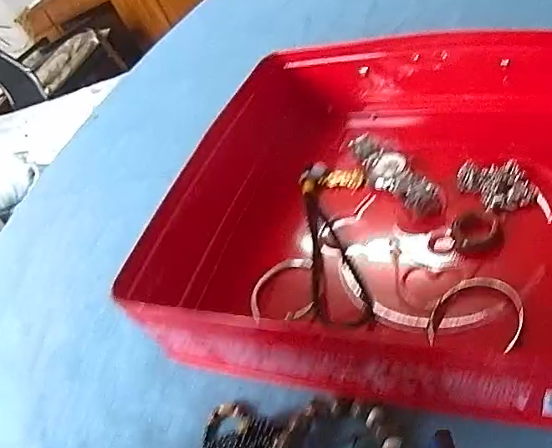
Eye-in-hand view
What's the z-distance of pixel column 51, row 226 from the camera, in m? 0.505 m
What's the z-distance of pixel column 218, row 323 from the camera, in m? 0.231 m
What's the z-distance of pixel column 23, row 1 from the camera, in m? 3.007 m
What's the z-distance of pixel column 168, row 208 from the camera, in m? 0.311 m
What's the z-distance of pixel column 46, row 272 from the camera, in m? 0.449 m
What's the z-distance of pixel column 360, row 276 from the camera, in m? 0.292 m
